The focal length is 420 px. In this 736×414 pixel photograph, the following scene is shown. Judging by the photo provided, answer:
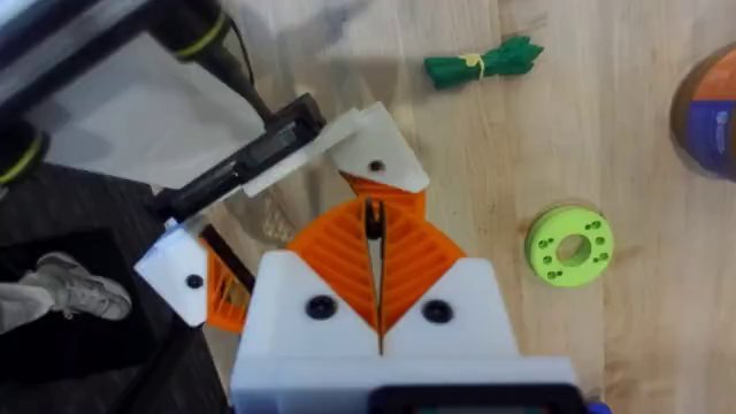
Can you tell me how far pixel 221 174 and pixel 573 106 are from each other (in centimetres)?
34.6

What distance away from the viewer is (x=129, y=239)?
1342 mm

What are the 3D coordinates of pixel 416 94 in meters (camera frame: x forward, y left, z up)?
(0.402, -0.042, 0.101)

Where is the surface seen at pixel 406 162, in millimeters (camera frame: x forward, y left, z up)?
(237, -19, 21)

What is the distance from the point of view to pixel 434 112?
0.408 metres

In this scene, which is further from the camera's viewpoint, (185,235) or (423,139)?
(423,139)

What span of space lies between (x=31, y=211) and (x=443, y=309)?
5.220 feet

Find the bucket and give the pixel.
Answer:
(707, 109)

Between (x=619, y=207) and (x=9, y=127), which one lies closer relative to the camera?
(x=9, y=127)

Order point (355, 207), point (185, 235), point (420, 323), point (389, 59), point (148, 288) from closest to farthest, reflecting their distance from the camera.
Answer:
point (420, 323)
point (355, 207)
point (185, 235)
point (389, 59)
point (148, 288)

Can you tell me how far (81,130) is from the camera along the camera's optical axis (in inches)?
5.54

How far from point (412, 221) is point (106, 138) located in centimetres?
11.9

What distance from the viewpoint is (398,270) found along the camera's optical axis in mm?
164

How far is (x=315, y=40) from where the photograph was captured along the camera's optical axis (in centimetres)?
38.4

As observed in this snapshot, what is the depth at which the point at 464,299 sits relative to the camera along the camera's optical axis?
0.470ft

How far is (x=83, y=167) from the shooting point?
0.156 metres

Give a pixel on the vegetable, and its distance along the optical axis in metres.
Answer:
[483, 60], 0.376 metres

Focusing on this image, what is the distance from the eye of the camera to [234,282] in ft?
0.890

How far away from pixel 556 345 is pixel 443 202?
230mm
